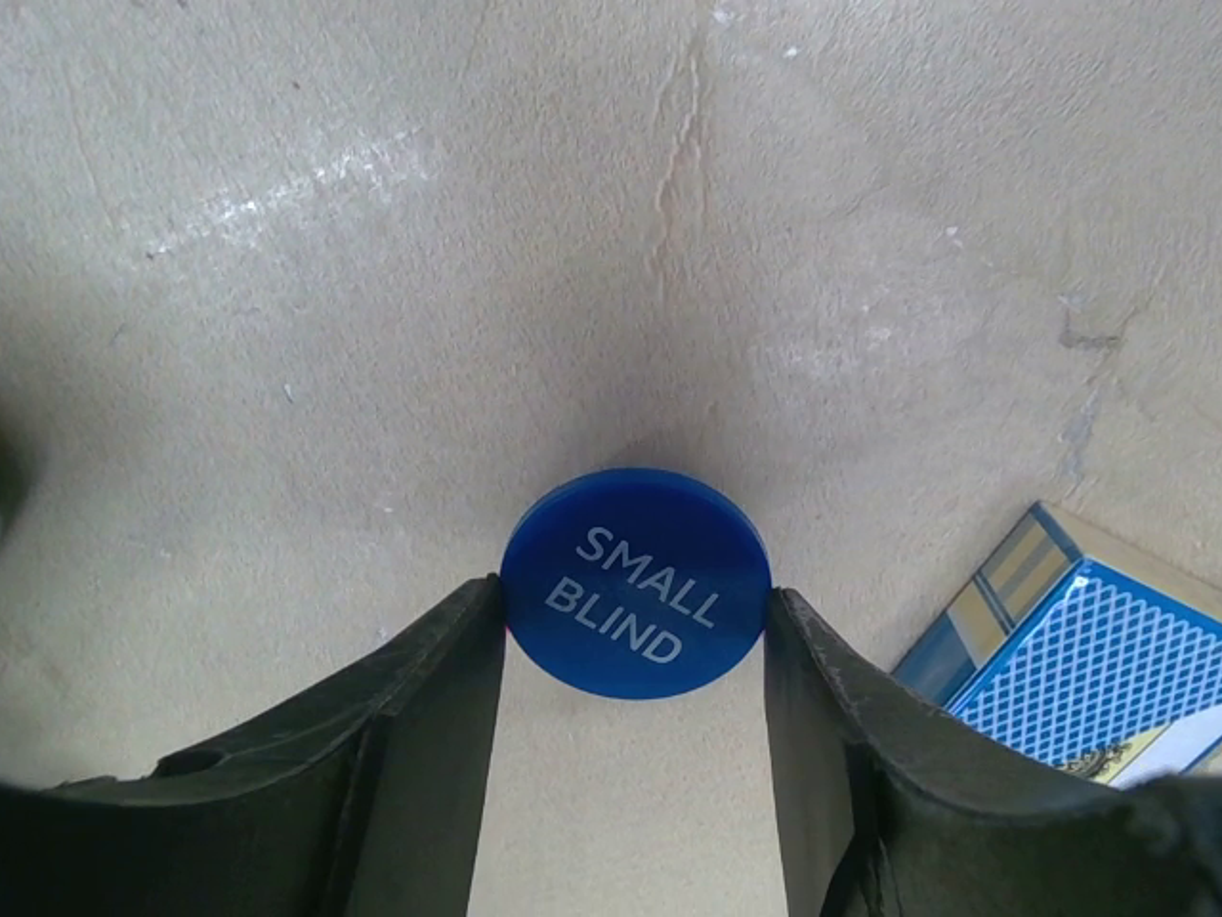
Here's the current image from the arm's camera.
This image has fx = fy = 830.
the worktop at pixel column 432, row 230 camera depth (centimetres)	13.7
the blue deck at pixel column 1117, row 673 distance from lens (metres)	0.168
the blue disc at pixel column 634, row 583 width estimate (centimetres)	4.7
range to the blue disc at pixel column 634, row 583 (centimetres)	14.4
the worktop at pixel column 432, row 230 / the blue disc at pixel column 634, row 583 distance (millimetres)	69
